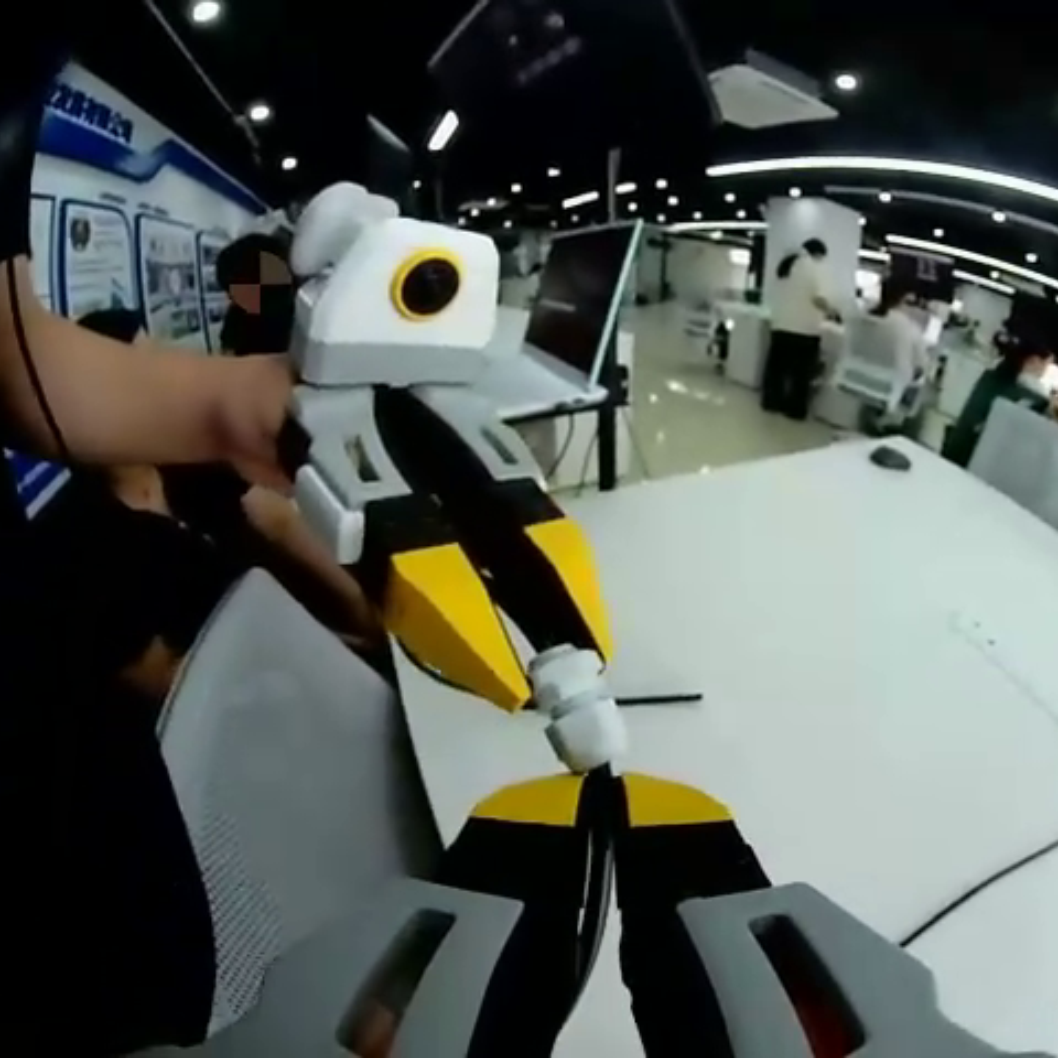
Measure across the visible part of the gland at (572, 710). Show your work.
Real size ≈ 1.7 cm
Opposite edges: (549, 719), (614, 697)
Size in pixels = sqrt((614 - 549)^2 + (719 - 697)^2) = 69 px
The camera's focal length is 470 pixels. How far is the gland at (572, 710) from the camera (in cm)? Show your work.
Distance from the camera = focal length * real size / size in pixels = 470 * 1.7 / 69 = 11.6 cm
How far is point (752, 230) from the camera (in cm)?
455.3
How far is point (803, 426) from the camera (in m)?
3.283
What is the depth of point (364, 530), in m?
0.120
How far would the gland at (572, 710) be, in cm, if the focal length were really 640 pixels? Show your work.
Distance from the camera = focal length * real size / size in pixels = 640 * 1.7 / 69 = 15.8 cm
